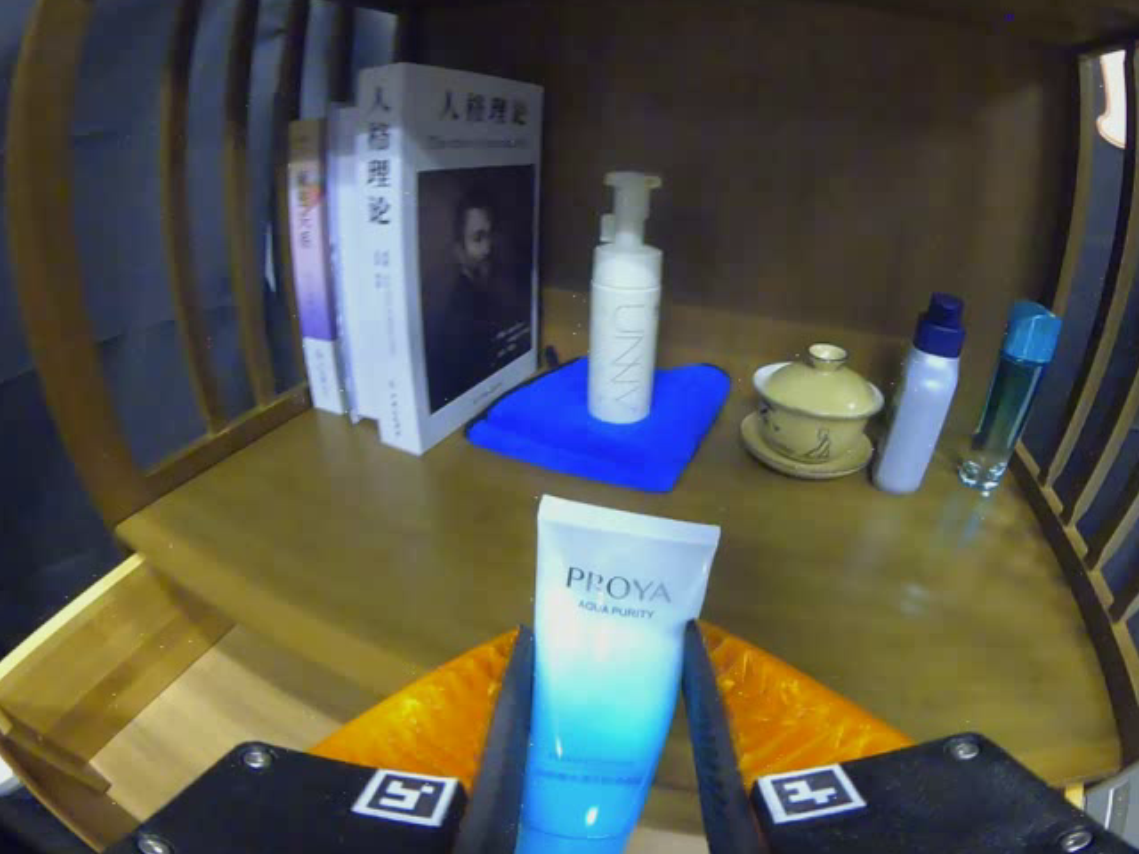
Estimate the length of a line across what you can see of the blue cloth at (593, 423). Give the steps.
True span: about 14.7 cm
Edges: (484, 417), (707, 430)
Apparent span = sqrt((707 - 484)^2 + (430 - 417)^2) = 223 px
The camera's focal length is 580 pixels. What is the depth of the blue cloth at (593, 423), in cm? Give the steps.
Depth = focal length * true span / apparent span = 580 * 14.7 / 223 = 38.2 cm
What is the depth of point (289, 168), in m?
0.326
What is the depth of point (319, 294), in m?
0.362
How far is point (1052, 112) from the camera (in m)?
0.283
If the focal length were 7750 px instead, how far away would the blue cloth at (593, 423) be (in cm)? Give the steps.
Depth = focal length * true span / apparent span = 7750 * 14.7 / 223 = 510.9 cm
